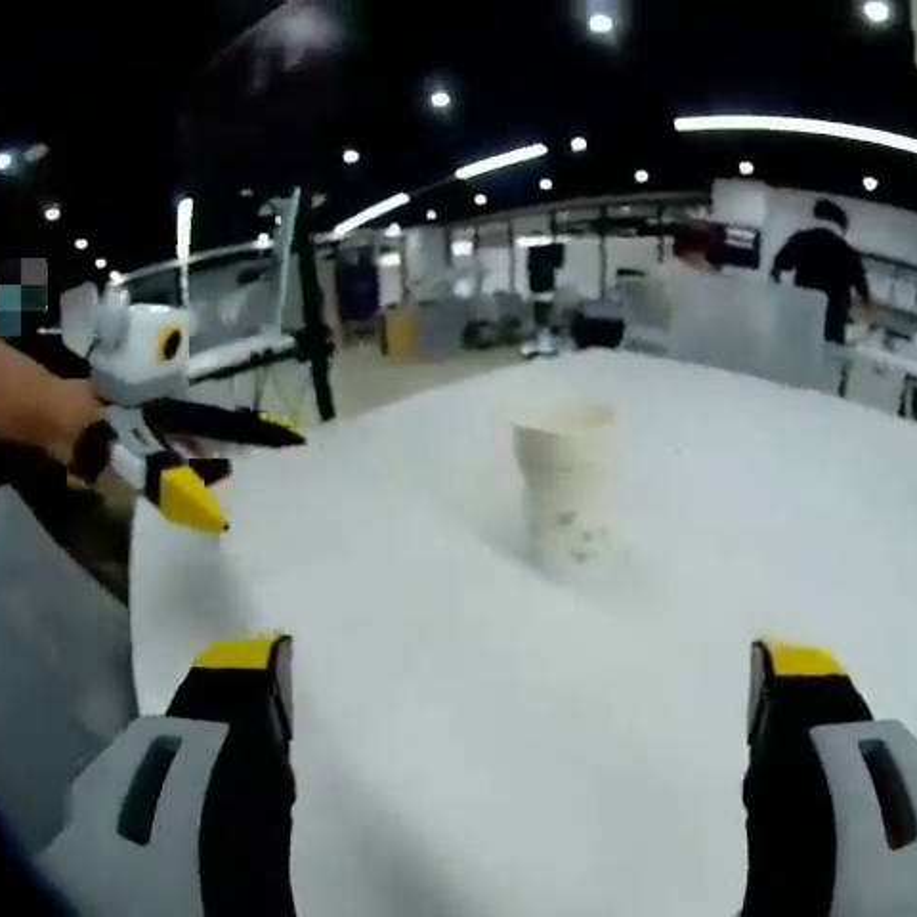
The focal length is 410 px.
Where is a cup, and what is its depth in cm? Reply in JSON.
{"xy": [564, 440], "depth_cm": 24.4}
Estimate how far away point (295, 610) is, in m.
0.254
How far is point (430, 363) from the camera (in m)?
5.068
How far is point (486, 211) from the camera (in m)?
5.086
